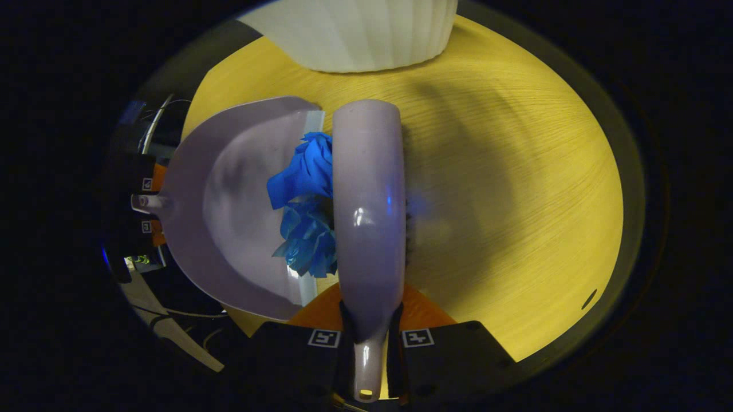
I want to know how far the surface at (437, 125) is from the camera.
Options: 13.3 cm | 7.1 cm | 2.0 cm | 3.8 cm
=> 13.3 cm
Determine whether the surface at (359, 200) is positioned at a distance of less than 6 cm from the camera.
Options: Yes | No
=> No
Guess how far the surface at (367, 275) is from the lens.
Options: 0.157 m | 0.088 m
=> 0.088 m
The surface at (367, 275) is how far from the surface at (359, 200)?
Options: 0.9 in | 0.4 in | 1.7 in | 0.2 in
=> 1.7 in
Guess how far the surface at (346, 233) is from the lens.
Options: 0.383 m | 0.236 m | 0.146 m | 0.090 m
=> 0.090 m
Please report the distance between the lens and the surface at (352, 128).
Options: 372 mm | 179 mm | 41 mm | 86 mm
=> 86 mm
